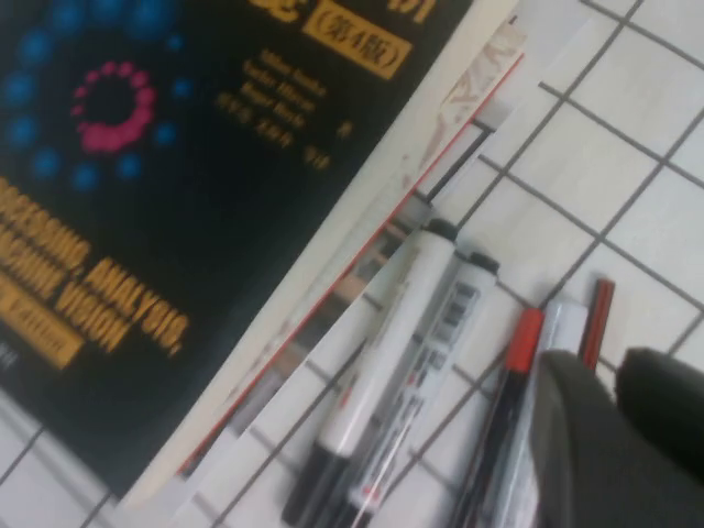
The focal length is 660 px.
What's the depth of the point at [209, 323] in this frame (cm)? 25.0 cm
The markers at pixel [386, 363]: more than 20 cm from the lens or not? yes
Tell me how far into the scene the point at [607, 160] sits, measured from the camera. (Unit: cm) 28.9 cm
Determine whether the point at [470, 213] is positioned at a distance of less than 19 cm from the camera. no
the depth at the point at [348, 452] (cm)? 28.0 cm
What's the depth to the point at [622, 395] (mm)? 91 mm
